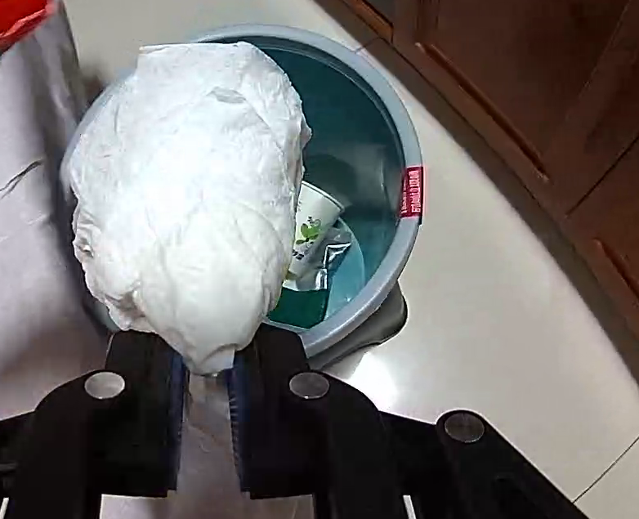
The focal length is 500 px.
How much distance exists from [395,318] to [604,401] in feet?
1.18

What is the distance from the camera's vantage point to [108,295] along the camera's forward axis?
0.09 m

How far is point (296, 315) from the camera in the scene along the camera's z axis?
19.53 inches

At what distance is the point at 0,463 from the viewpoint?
0.200 ft

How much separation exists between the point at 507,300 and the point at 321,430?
0.67m

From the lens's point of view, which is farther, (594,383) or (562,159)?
(594,383)

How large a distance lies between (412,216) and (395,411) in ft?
1.48

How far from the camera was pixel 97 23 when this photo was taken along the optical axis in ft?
2.91

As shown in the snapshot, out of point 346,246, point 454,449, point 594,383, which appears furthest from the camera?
point 594,383

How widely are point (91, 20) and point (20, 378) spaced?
0.95m

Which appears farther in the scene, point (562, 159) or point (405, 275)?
point (405, 275)

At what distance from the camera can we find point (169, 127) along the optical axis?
0.290 feet

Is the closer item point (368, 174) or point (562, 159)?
point (368, 174)

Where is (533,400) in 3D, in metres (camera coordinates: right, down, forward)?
(0.306, 0.206, 0.648)

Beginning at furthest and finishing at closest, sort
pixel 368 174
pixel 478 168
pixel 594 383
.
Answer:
pixel 478 168, pixel 594 383, pixel 368 174

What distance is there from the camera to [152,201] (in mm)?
85

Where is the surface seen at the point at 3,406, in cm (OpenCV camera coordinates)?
(-14.8, 8.0, 20.5)

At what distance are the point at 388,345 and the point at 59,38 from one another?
1.820ft

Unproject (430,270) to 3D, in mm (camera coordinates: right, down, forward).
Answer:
(159, 20, 709)

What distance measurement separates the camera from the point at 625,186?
464 millimetres

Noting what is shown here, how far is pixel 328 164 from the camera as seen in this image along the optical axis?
0.47m

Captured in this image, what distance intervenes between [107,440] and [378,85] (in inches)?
10.88

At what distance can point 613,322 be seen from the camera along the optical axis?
664 millimetres
